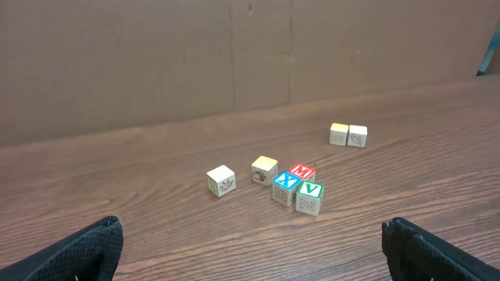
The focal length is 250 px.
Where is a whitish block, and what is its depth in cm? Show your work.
Pixel: (221, 175)
Edges: (209, 187), (234, 174)
Span in the image = √((234 − 209)² + (187 − 174)²) = 28 px
True span ≈ 4.2 cm
Distance from the camera = focal length × true span / span in the image = 250 × 4.2 / 28 = 37.5 cm
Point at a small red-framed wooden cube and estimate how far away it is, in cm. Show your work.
Pixel: (301, 171)
Edges: (292, 167), (314, 176)
Span in the image = √((314 − 292)² + (176 − 167)²) = 24 px
True span ≈ 3.4 cm
Distance from the camera = focal length × true span / span in the image = 250 × 3.4 / 24 = 35.4 cm
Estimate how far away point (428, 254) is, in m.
0.068
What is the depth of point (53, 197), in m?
0.376
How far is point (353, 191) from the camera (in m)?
0.366
